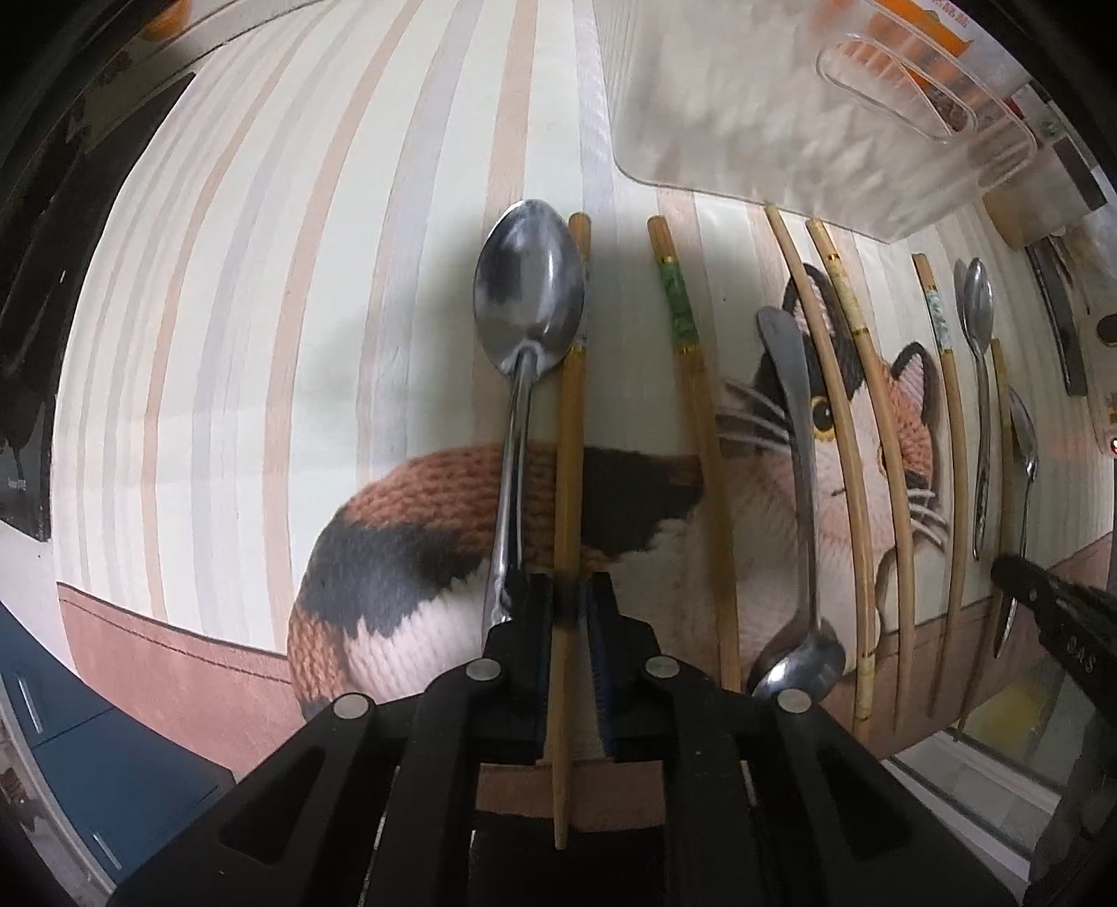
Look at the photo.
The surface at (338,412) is 0.0 cm above the counter.
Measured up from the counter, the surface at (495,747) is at 6.5 cm.
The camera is 13.0 cm above the counter.
